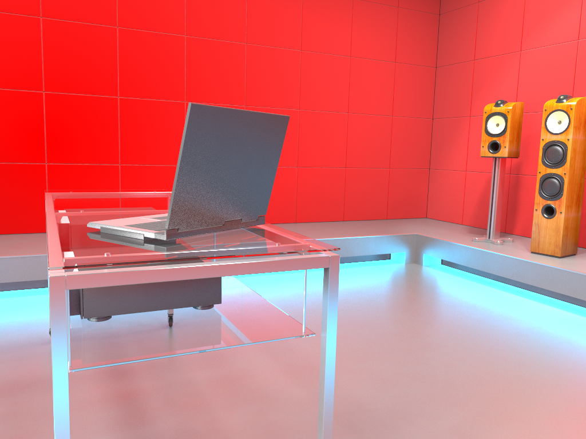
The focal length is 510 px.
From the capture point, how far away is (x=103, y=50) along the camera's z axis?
145 inches

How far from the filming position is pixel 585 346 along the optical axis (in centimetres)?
243

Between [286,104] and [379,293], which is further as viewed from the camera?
[286,104]

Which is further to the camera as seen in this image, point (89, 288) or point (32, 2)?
point (32, 2)

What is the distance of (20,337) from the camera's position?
234 centimetres

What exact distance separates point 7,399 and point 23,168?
223 cm

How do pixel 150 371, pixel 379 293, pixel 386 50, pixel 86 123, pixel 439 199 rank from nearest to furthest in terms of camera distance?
pixel 150 371
pixel 379 293
pixel 86 123
pixel 386 50
pixel 439 199

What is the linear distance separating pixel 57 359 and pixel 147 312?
416 mm

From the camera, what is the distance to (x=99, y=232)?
1167 mm

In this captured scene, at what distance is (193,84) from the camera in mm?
3998

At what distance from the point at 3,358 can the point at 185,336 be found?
1432mm

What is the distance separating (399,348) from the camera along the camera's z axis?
7.67 feet

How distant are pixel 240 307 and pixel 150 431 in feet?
1.97

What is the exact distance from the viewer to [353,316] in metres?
2.78

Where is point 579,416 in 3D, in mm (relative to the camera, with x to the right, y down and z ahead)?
(999, 688, 1767)

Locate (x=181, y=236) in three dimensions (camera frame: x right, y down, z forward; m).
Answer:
(-0.24, 0.04, 1.08)

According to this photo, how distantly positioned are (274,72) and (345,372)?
2.92m

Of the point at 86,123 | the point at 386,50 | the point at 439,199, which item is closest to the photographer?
the point at 86,123

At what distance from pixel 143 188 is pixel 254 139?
117 inches

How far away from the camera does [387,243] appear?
4040 mm

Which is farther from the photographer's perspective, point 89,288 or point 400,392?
point 400,392

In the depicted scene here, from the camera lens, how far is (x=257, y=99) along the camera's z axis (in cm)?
425

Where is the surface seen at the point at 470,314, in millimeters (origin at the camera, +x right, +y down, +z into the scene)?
(1007, 540, 2875)
